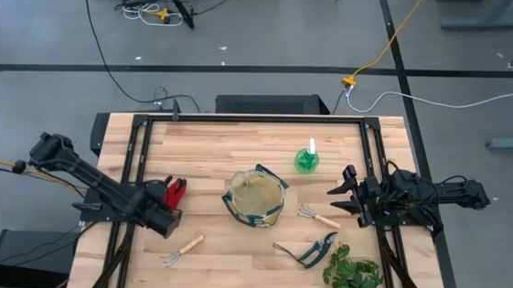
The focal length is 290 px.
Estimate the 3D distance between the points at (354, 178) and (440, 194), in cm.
25.5
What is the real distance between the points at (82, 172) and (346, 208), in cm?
69.8
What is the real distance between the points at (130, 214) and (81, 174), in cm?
14.5
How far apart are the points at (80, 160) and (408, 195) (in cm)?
86.1
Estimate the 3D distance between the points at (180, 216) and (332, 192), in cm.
45.5
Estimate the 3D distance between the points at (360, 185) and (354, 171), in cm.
4.4
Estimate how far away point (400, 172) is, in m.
0.78
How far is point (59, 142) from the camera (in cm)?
71.9
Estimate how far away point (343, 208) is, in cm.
84.3
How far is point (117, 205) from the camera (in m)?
0.69
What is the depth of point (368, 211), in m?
0.80
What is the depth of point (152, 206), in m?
0.75
